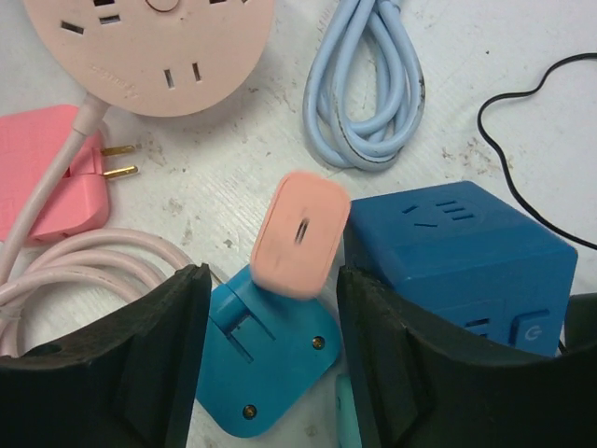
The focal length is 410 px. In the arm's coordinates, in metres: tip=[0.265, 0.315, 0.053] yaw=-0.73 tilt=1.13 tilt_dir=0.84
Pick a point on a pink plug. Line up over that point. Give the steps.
Pink plug: pixel (20, 139)
Spot straight below the gripper: (272, 272)
Gap right in the picture ~ -0.124 m
Gap up in the picture ~ 0.069 m
Picture right, in the arm's axes = (cos(yaw), sin(yaw)) = (cos(-0.73), sin(-0.73)) = (0.745, -0.667)
Picture up, in the arm's axes = (-sin(yaw), cos(yaw)) = (0.667, 0.745)
Move = gap right * picture right + gap up * picture up = -0.124 * (0.745, -0.667) + 0.069 * (0.667, 0.745) = (-0.046, 0.134) m
Target = tip + move = (0.265, 0.315) + (-0.046, 0.134) = (0.219, 0.449) m
Distance to move = sqrt((-0.046)**2 + 0.134**2) = 0.142 m
Lined up before the move (within 0.02 m)? 0.142 >= 0.02, so no
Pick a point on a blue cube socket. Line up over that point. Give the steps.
Blue cube socket: pixel (468, 259)
Spot straight below the gripper: (272, 272)
Gap right in the picture ~ 0.060 m
Gap up in the picture ~ 0.000 m
Picture right, in the arm's axes = (cos(yaw), sin(yaw)) = (cos(-0.73), sin(-0.73)) = (0.745, -0.667)
Picture up, in the arm's axes = (-sin(yaw), cos(yaw)) = (0.667, 0.745)
Move = gap right * picture right + gap up * picture up = 0.060 * (0.745, -0.667) + 0.000 * (0.667, 0.745) = (0.045, -0.040) m
Target = tip + move = (0.265, 0.315) + (0.045, -0.040) = (0.310, 0.275) m
Distance to move = sqrt(0.045**2 + (-0.040)**2) = 0.060 m
Lined up before the move (within 0.02 m)? 0.060 >= 0.02, so no
